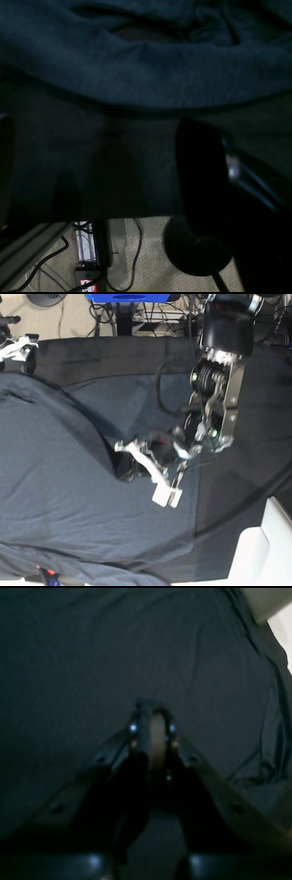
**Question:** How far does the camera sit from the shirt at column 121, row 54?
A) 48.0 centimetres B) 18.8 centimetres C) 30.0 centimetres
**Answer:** B

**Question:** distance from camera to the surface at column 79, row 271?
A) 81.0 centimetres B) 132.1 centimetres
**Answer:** A

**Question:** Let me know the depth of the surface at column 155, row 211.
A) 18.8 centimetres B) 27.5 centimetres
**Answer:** A

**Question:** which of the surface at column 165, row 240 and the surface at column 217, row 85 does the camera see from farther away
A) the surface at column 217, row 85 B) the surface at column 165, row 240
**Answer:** B

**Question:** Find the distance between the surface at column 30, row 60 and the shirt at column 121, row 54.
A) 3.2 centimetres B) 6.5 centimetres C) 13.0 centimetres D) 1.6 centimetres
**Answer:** B

